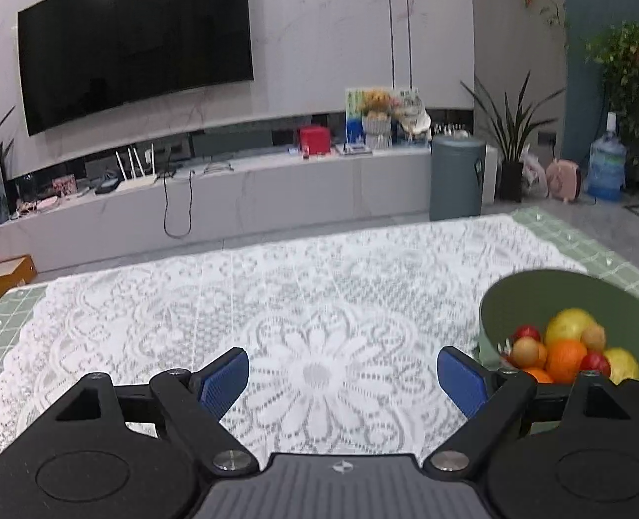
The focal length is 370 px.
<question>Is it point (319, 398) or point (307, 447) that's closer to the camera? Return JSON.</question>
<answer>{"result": "point (307, 447)"}</answer>
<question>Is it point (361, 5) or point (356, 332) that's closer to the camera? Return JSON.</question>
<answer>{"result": "point (356, 332)"}</answer>
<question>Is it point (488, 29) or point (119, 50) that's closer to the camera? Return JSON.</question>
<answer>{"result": "point (119, 50)"}</answer>
